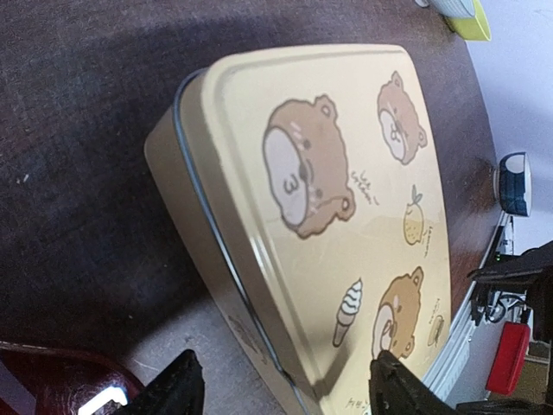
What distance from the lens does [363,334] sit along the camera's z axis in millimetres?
105

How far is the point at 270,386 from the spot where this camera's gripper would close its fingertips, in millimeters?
61

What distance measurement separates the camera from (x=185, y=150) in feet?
0.228

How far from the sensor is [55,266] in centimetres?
8.7

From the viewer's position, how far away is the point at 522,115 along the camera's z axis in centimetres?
37.2

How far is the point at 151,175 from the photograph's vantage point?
111mm

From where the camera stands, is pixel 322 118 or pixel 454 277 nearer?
pixel 322 118

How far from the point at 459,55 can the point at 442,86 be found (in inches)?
5.04

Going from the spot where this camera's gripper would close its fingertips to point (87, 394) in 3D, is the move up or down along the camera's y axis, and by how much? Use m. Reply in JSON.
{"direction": "down", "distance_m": 0.022}

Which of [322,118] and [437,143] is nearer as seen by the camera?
[322,118]

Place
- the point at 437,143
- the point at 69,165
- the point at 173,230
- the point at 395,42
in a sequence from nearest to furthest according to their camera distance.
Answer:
the point at 69,165 → the point at 173,230 → the point at 395,42 → the point at 437,143

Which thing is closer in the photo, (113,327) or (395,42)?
(113,327)

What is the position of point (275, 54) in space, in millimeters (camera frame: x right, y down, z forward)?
(-2, -43, 70)

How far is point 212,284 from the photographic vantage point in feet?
0.367

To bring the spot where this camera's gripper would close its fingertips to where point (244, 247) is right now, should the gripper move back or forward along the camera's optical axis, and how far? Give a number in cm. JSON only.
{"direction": "back", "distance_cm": 2.1}

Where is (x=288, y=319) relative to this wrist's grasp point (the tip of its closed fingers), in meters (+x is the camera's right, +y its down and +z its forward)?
(0.000, -0.024, -0.015)

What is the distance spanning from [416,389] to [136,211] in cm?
11.6

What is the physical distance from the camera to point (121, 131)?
0.102 metres

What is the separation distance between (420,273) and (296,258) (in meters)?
0.086

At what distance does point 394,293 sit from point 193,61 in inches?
5.50

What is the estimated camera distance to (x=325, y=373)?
91 mm

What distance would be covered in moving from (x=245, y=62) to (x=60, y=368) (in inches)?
4.99

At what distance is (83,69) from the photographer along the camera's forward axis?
0.090 meters

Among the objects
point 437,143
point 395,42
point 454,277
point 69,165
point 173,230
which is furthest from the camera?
point 454,277

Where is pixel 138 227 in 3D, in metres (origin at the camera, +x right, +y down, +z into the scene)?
(-0.059, 0.005, 0.108)

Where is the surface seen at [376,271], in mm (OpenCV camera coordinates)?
(35, 21, 106)
